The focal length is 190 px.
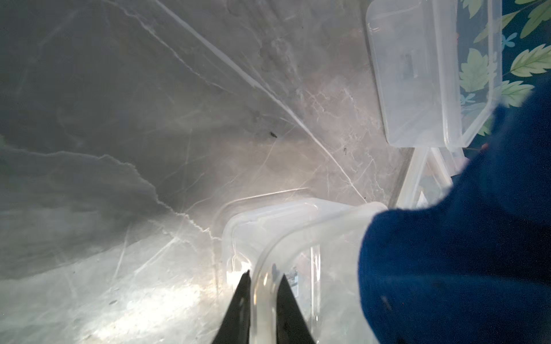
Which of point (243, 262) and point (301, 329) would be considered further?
point (243, 262)

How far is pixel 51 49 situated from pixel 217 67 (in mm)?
81

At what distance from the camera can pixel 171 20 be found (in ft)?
0.383

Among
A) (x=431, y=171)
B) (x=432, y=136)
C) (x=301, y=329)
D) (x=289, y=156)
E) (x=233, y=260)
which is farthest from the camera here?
(x=431, y=171)

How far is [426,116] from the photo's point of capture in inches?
7.96

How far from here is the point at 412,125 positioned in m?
0.218

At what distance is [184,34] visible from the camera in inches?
4.77

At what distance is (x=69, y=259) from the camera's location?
0.325 feet

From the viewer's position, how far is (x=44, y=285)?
3.74 inches

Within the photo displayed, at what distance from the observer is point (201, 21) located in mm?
126

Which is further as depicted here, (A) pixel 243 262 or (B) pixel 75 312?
(A) pixel 243 262

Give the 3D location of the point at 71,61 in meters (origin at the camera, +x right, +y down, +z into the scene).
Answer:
(-0.097, -0.052, 0.096)

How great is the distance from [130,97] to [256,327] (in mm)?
128

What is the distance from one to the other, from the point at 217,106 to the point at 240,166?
1.71 inches

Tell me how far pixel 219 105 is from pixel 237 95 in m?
0.016

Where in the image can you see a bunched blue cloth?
[462,238]

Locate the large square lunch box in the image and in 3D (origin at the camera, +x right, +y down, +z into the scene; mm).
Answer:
[417, 74], at (150, -93, 191)

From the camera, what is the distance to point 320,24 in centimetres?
18.0

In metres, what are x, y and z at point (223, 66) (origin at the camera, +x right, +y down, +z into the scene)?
(-0.030, -0.070, 0.135)
